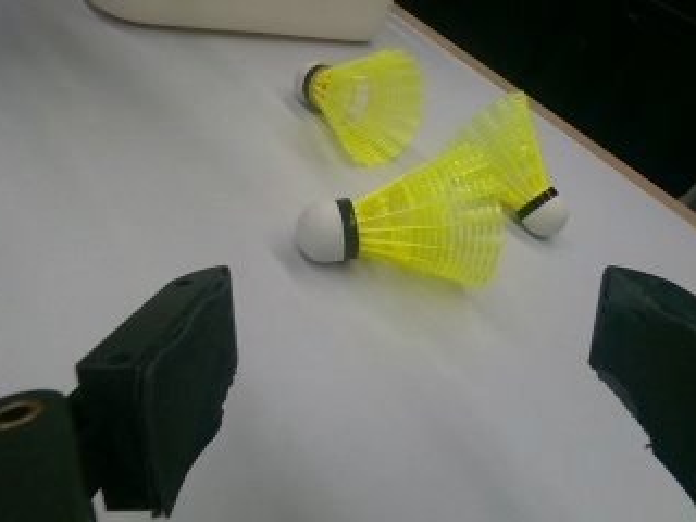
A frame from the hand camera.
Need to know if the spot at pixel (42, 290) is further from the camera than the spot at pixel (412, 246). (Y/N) N
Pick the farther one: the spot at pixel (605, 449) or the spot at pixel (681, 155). spot at pixel (681, 155)
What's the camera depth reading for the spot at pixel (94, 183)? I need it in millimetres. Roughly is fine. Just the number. 204
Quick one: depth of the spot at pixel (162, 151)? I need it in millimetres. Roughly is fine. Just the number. 233
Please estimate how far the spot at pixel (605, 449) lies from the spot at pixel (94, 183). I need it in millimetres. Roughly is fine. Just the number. 237
